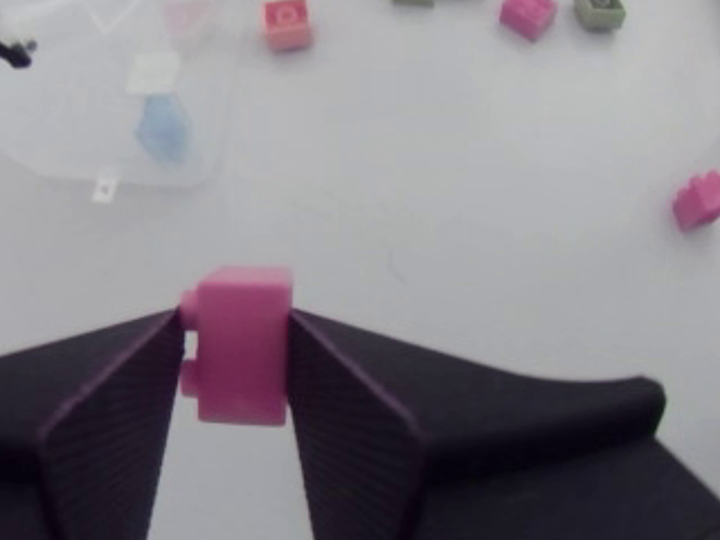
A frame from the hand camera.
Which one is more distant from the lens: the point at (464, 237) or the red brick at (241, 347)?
The more distant is the point at (464, 237).

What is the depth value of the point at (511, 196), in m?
Roughly 0.29 m.

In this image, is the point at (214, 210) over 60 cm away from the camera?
Nope

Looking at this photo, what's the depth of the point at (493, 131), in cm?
I'd say 30 cm.

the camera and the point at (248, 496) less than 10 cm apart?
Nope

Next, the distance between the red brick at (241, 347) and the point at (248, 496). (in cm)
Around 18 cm.

